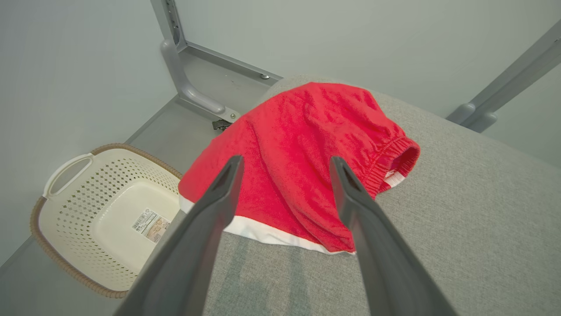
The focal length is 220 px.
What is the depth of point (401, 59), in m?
0.565
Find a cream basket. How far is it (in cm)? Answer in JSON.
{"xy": [57, 206], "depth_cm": 43.4}
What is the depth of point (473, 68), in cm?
50.9
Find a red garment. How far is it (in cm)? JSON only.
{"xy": [307, 166], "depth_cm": 23.4}
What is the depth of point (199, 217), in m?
0.070
